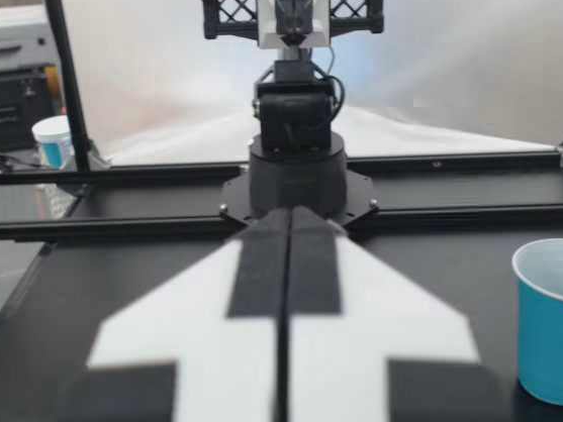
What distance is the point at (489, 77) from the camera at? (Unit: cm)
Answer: 97.8 cm.
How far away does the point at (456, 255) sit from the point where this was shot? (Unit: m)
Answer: 0.757 m.
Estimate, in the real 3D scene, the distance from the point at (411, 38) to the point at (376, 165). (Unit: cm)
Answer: 19.4 cm.
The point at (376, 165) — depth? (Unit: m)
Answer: 0.986 m.
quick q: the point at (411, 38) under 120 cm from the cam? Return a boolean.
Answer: True
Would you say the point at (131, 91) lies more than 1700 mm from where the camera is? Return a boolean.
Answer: False
